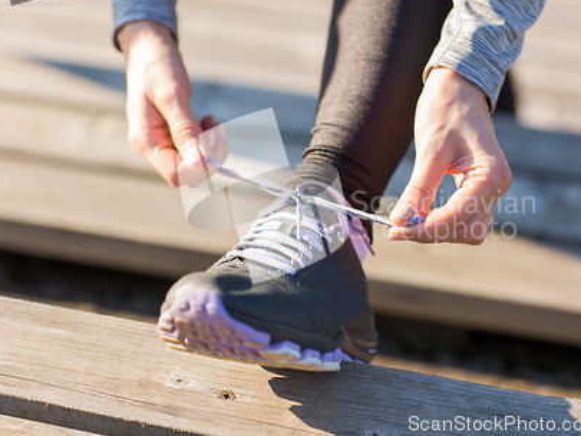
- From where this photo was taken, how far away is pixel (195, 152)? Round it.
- 0.81 m
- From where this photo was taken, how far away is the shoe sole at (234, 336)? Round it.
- 0.66 m
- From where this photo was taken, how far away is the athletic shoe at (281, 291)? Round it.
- 0.71 m
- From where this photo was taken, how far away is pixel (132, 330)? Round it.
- 0.79 m
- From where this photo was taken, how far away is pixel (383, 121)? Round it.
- 0.83 m
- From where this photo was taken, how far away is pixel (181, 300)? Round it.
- 0.65 m
